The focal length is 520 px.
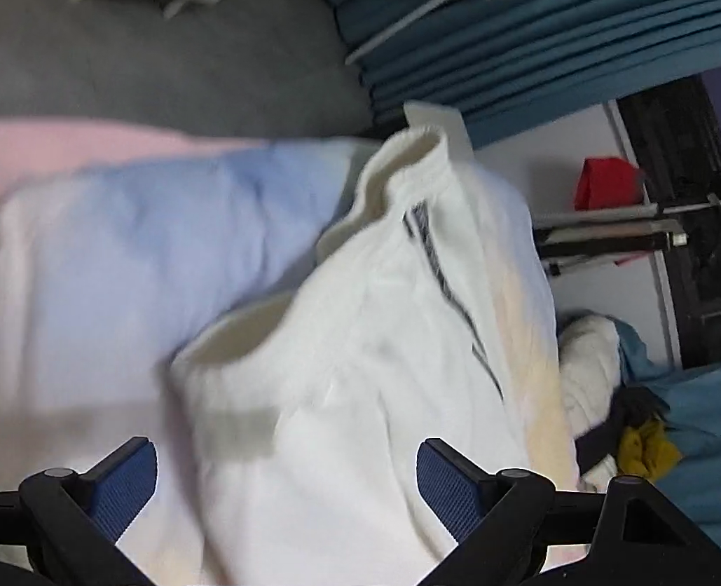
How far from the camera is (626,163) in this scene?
4.886 feet

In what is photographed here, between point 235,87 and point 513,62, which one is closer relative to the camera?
point 235,87

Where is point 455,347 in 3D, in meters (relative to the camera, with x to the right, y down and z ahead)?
(0.085, 0.048, 0.460)

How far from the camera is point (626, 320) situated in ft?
5.708

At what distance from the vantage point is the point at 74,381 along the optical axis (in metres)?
0.189

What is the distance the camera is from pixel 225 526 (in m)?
0.225

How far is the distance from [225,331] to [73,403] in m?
0.085

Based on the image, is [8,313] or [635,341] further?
[635,341]

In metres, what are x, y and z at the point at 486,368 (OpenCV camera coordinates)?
(0.134, 0.078, 0.536)

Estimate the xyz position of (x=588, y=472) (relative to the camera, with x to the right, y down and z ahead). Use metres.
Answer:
(0.668, 0.499, 1.334)

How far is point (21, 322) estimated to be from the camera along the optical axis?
176mm

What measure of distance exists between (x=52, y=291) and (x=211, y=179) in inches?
5.13

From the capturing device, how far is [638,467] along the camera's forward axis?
1.369 metres

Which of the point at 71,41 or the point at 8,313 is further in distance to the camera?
the point at 71,41

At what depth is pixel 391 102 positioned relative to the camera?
1.920m

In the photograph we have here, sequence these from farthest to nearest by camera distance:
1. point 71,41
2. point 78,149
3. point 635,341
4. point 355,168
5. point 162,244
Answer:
point 635,341, point 71,41, point 355,168, point 78,149, point 162,244

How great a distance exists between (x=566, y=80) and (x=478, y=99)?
1.124ft

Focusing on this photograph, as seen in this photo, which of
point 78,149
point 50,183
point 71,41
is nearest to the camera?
point 50,183

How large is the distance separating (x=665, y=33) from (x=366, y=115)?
1165 mm

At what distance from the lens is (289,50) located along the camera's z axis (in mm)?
1578

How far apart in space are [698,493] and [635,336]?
744 mm

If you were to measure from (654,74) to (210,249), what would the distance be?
177.5 centimetres

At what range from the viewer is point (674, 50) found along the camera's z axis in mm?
1390
